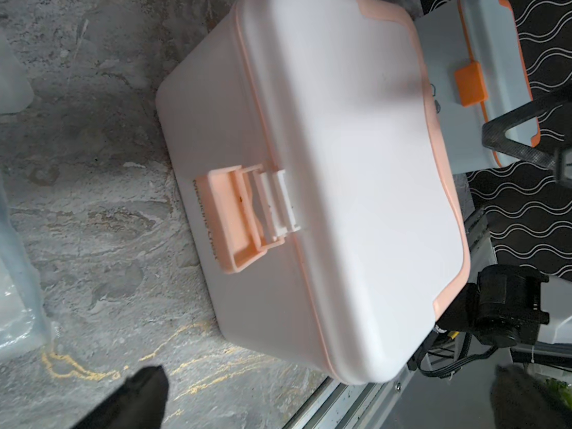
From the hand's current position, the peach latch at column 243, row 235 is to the left.
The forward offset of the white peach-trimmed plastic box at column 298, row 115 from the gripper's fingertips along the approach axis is 10.8 centimeters.
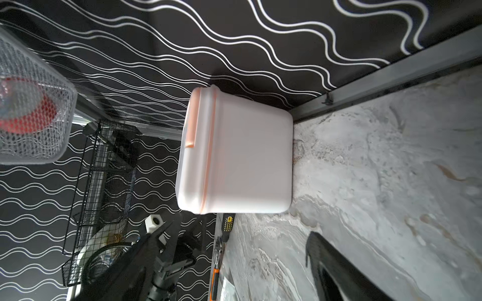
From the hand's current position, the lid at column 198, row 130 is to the left.
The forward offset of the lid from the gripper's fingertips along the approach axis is 12.0 centimeters.
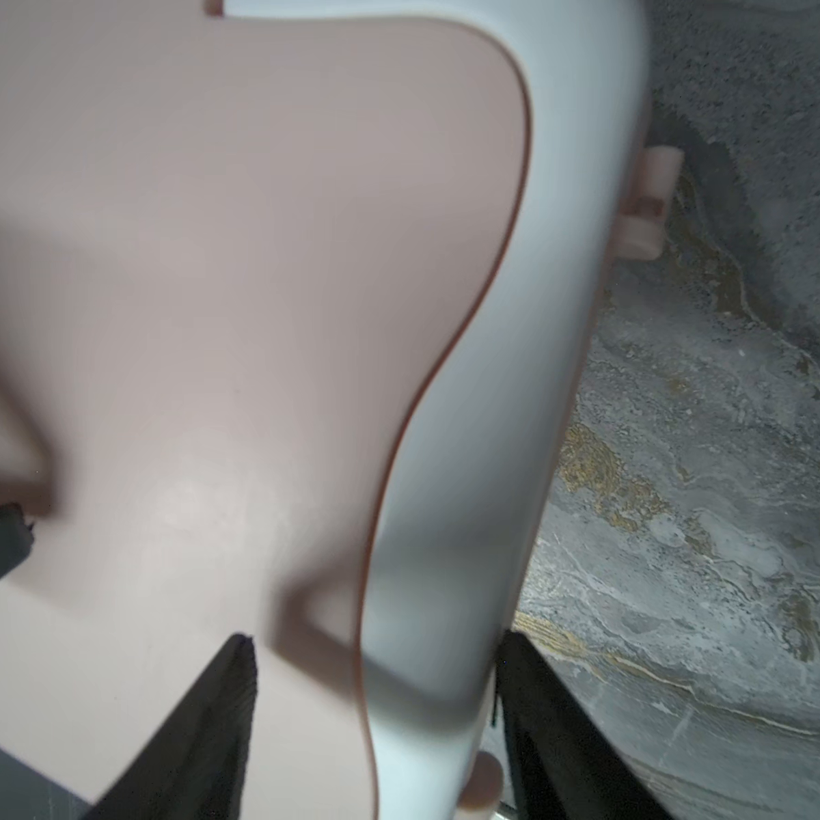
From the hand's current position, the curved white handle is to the right.
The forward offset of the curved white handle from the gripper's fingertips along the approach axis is 1.2 centimeters.
